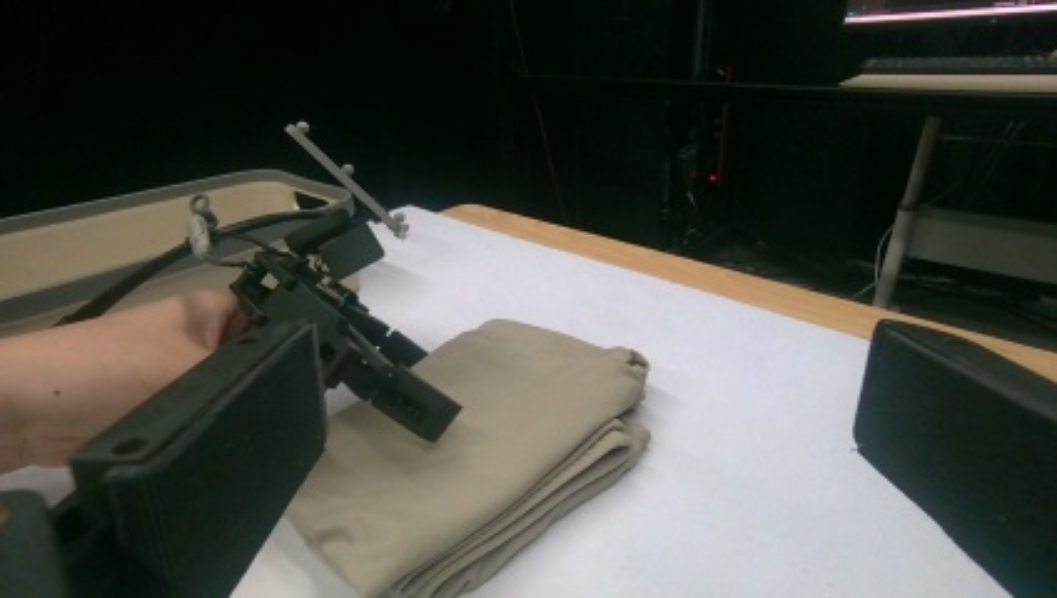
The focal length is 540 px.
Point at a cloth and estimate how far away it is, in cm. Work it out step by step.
Pixel: (524, 437)
Edges: (329, 561), (604, 350)
Span in the image = sqrt((604 - 329)**2 + (561 - 350)**2) = 347 px
Actual span ~ 19.3 cm
Depth = focal length * actual span / span in the image = 540 * 19.3 / 347 = 30.0 cm
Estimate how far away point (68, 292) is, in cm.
32.3
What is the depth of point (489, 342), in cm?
37.7
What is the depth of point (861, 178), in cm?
180.9
